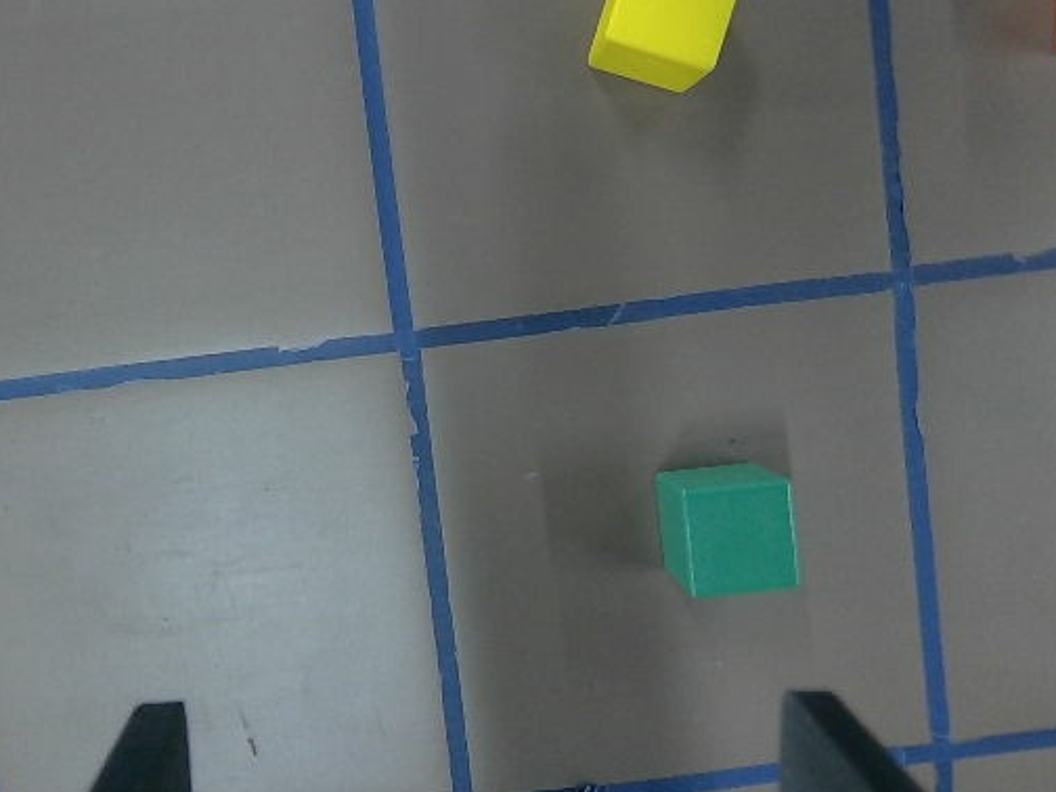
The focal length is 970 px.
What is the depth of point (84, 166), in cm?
47.4
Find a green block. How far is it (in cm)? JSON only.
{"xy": [728, 524], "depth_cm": 43.0}
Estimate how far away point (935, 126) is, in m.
0.47
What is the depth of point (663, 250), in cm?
47.3
